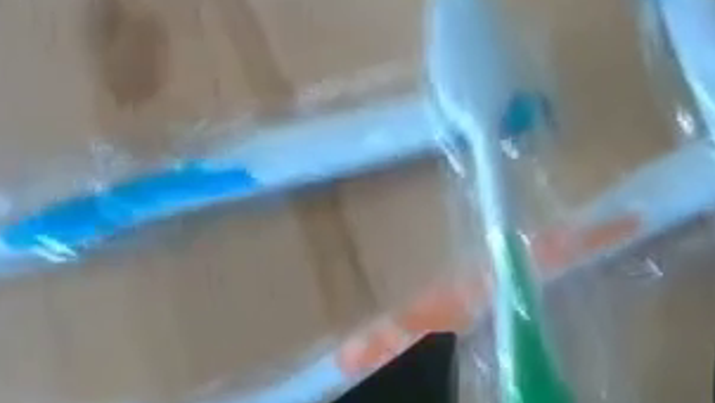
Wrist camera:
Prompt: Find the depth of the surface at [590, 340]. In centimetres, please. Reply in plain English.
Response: Seen from the camera, the surface at [590, 340] lies at a depth of 13.6 cm.

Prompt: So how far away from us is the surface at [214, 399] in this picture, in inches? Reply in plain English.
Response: Looking through the camera, the surface at [214, 399] is about 6.2 in away.

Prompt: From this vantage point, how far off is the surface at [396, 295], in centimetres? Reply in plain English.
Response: The surface at [396, 295] is at a depth of 15.4 cm.

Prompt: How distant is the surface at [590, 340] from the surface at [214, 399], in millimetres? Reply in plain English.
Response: The distance of the surface at [214, 399] from the surface at [590, 340] is about 75 mm.

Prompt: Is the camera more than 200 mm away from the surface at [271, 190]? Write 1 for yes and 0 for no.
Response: 0

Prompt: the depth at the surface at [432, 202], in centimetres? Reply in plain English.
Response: The surface at [432, 202] appears at a camera distance of 15.9 cm.

